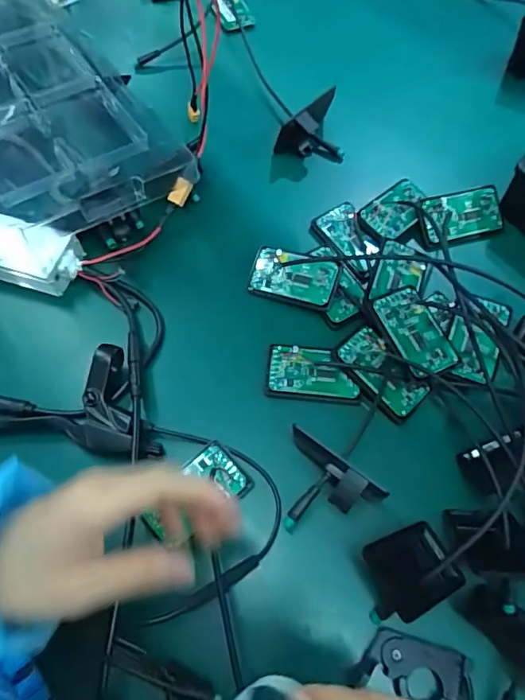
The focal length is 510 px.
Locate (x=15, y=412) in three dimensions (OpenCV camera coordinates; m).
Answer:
(-0.202, 0.051, 0.416)

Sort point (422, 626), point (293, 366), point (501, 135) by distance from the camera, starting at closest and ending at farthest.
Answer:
point (422, 626), point (293, 366), point (501, 135)

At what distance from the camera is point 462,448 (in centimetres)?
40.3

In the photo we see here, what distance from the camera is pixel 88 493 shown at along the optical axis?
0.788ft

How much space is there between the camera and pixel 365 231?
19.06 inches

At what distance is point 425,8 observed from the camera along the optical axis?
64.8 cm

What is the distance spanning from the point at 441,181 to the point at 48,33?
1.528 ft

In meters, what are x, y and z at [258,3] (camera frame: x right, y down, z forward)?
(-0.006, -0.463, 0.679)

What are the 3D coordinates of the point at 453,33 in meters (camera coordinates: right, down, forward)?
(0.235, -0.390, 0.626)

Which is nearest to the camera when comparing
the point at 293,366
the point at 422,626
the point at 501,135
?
the point at 422,626

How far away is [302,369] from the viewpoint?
16.72 inches

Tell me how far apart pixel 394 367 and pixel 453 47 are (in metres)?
0.449

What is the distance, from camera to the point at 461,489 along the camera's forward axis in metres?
0.391

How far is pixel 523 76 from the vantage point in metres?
0.579

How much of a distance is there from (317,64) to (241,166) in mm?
199

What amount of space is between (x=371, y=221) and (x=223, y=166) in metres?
0.178

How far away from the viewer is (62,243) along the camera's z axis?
1.505 ft

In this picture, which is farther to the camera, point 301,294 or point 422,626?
point 301,294

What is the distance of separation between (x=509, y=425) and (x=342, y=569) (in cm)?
17.1

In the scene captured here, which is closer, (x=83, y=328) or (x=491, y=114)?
(x=83, y=328)

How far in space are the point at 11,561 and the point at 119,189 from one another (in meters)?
0.305

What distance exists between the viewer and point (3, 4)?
600 millimetres

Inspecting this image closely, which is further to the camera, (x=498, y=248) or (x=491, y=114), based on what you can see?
(x=491, y=114)
